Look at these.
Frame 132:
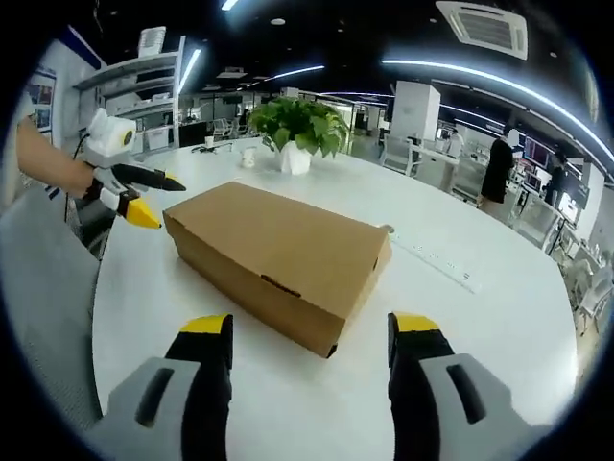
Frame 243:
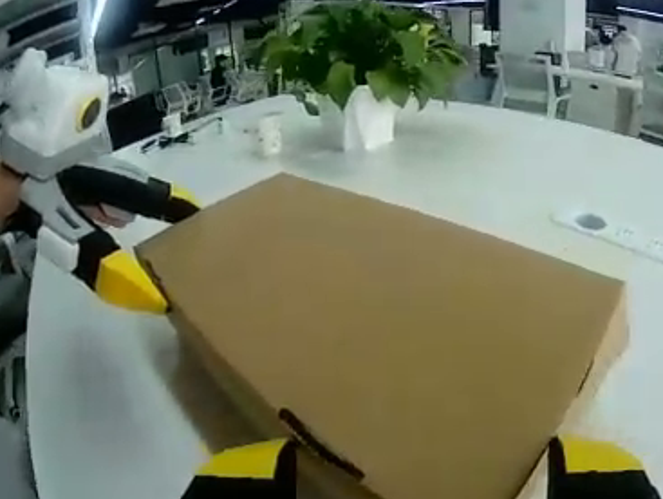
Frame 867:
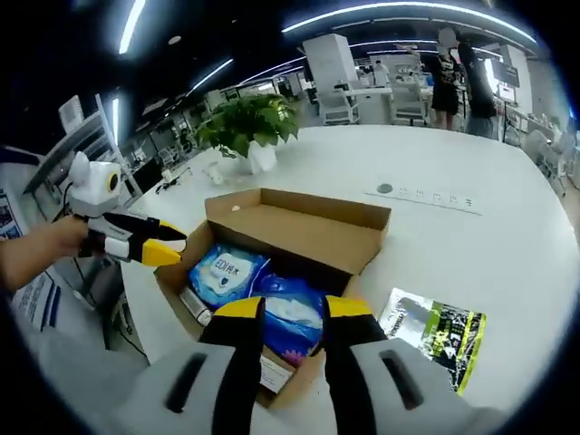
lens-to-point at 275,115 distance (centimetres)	52
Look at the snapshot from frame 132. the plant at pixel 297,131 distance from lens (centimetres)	62
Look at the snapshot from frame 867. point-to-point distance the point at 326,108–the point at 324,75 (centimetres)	280
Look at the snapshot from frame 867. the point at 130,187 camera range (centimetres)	162
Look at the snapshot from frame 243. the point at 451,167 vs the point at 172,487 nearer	point at 172,487
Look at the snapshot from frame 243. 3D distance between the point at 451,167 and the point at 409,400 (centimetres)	52
